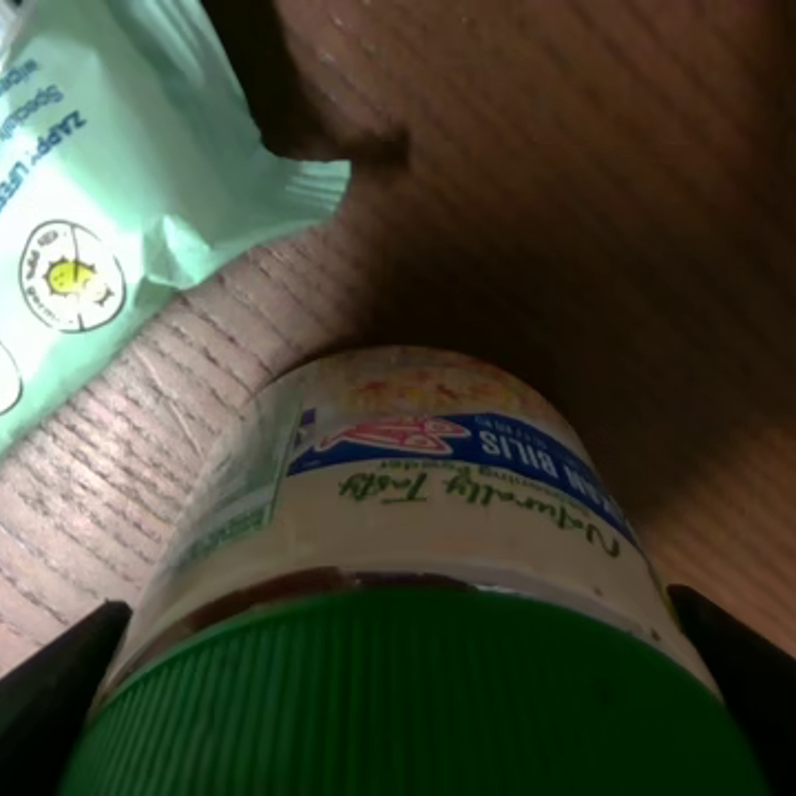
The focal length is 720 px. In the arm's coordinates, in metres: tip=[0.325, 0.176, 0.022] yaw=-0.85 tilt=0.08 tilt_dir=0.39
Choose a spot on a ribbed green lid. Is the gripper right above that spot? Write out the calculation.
Ribbed green lid: pixel (407, 688)
Where the gripper would land: (380, 524)
Error right in the image ≈ 0.001 m
Error up in the image ≈ 0.025 m (as if seen from straight overhead; perspective puts the point's pixel below the landing spot)
Image right, in the arm's axes = (cos(yaw), sin(yaw)) = (cos(-0.85), sin(-0.85)) = (0.660, -0.751)
Image up, in the arm's axes = (-sin(yaw), cos(yaw)) = (0.751, 0.660)
Move = error right * image right + error up * image up = 0.001 * (0.660, -0.751) + 0.025 * (0.751, 0.660) = (0.019, 0.016) m
New position = tip + move = (0.325, 0.176) + (0.019, 0.016) = (0.344, 0.192) m
Length of the move = sqrt(0.019^2 + 0.016^2) = 0.025 m
Lined up (within 0.02 m)? 0.025 >= 0.02, so no
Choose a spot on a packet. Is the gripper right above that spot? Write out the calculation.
Packet: pixel (78, 202)
Where the gripper would land: (380, 524)
Error right in the image ≈ -0.033 m
Error up in the image ≈ 0.058 m
Image right, in the arm's axes = (cos(yaw), sin(yaw)) = (cos(-0.85), sin(-0.85)) = (0.660, -0.751)
Image up, in the arm's axes = (-sin(yaw), cos(yaw)) = (0.751, 0.660)
Move = error right * image right + error up * image up = -0.033 * (0.660, -0.751) + 0.058 * (0.751, 0.660) = (0.022, 0.063) m
New position = tip + move = (0.325, 0.176) + (0.022, 0.063) = (0.347, 0.239) m
Length of the move = sqrt(0.022^2 + 0.063^2) = 0.067 m
Lined up (within 0.02 m)? 0.067 >= 0.02, so no
